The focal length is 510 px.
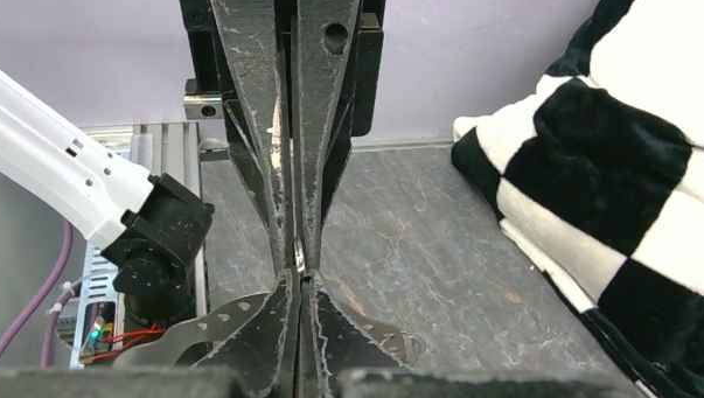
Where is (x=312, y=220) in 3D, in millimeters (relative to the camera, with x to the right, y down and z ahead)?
(-13, 7, 156)

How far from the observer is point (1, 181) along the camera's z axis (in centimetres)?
58.6

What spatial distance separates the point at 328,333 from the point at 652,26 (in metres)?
0.575

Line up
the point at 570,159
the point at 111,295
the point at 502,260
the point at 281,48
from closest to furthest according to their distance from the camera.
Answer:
the point at 281,48, the point at 111,295, the point at 570,159, the point at 502,260

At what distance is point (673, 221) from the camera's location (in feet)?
1.652

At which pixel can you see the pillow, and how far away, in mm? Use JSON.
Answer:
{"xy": [678, 139], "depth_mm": 502}

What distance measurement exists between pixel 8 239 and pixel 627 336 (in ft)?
2.210

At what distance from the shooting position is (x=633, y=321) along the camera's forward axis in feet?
1.742

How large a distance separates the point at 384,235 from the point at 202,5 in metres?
0.471

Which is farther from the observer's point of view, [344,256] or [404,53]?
[404,53]

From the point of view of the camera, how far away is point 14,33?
0.575 m

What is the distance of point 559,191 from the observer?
0.559m

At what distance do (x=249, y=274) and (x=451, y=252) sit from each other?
24.1cm

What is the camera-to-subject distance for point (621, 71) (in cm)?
54.3

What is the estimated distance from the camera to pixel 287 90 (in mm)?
158

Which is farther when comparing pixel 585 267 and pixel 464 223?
pixel 464 223

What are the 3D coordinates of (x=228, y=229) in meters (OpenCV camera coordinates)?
(-0.148, 0.036, 0.590)

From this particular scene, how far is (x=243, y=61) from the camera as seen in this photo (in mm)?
150
